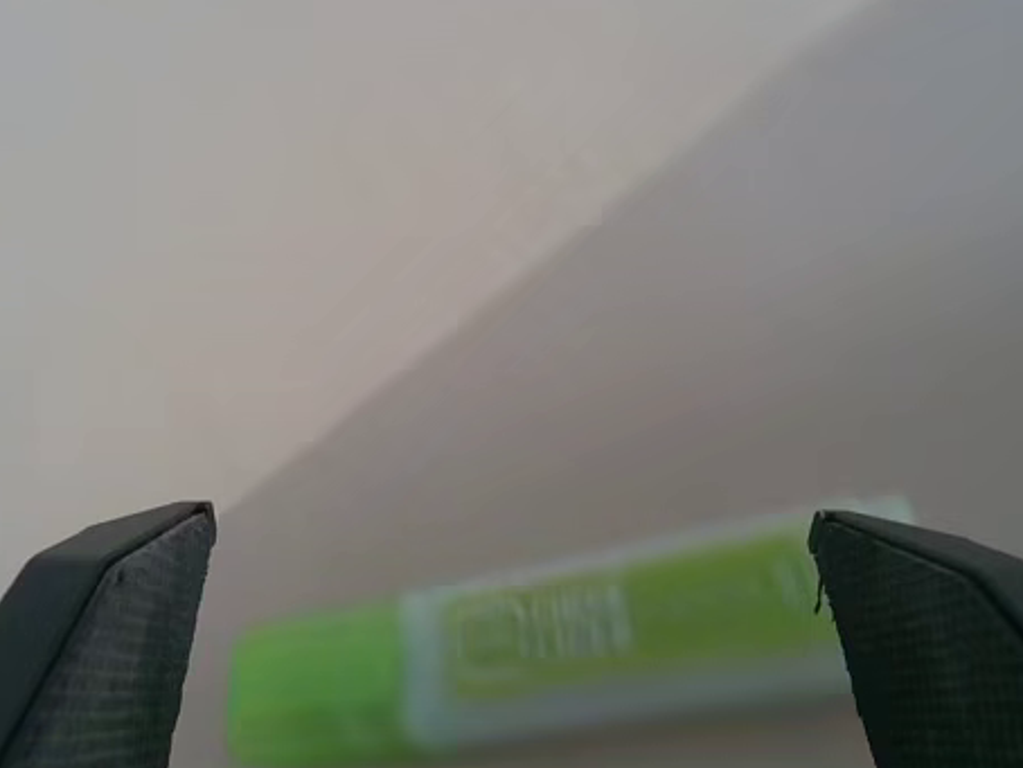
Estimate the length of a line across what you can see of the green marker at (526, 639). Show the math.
True size ≈ 2.6 cm
Endpoints: (516, 570), (541, 735)
Size in the image = sqrt((541 - 516)^2 + (735 - 570)^2) = 167 px
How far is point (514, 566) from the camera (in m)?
0.140
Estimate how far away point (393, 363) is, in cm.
19.0
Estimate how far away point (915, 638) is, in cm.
8.0
